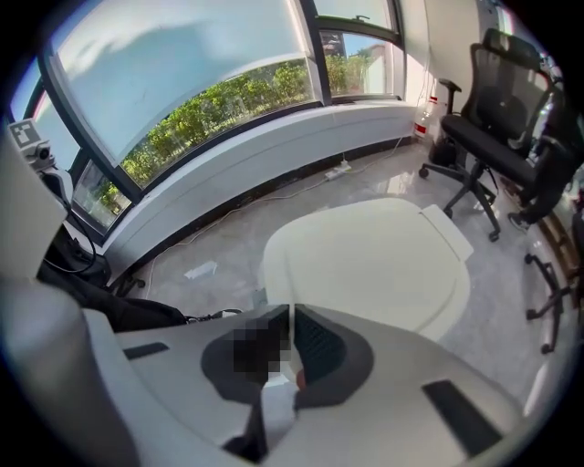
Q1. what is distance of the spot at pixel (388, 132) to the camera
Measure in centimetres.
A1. Depth: 79.0 centimetres.

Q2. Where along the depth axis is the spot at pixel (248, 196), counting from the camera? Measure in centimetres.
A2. Looks like 87.1 centimetres.

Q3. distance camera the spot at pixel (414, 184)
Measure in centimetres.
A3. The depth is 66.0 centimetres.

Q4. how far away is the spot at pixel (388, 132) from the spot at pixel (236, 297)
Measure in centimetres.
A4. Estimated: 148.0 centimetres.

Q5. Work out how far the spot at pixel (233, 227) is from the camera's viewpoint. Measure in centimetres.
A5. Close to 81.5 centimetres.

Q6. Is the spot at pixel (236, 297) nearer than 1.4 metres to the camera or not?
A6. yes

